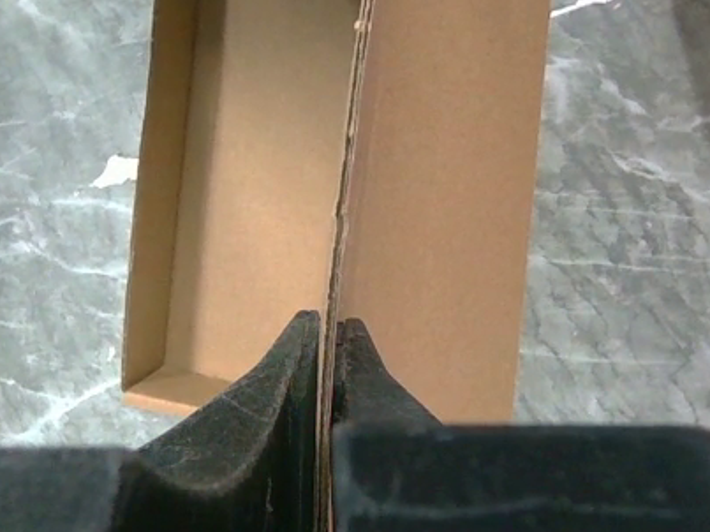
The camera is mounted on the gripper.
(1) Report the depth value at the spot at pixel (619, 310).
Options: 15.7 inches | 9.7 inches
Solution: 9.7 inches
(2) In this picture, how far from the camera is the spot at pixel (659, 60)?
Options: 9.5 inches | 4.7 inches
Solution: 9.5 inches
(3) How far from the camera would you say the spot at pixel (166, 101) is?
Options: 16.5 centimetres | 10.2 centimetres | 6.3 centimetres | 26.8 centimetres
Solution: 26.8 centimetres
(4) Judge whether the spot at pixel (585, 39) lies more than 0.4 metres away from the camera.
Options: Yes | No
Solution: No
